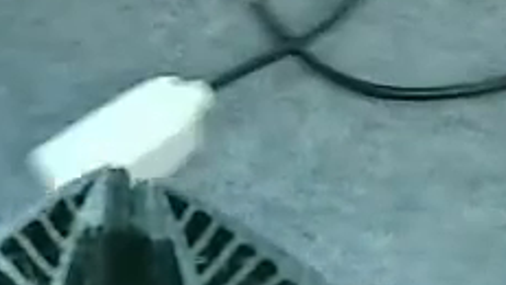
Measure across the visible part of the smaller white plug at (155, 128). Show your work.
True size ≈ 5.8 cm
Edges: (52, 190), (214, 93)
Apparent size = √((214 − 52)² + (190 − 93)²) = 189 px
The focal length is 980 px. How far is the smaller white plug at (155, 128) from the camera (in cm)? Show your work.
Depth = focal length × true size ÷ apparent size = 980 × 5.8 ÷ 189 = 30.1 cm
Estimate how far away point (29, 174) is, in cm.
32.0
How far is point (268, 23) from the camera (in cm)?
34.6
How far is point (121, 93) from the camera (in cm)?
33.3
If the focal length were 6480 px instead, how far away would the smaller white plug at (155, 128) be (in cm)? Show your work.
Depth = focal length × true size ÷ apparent size = 6480 × 5.8 ÷ 189 = 198.9 cm
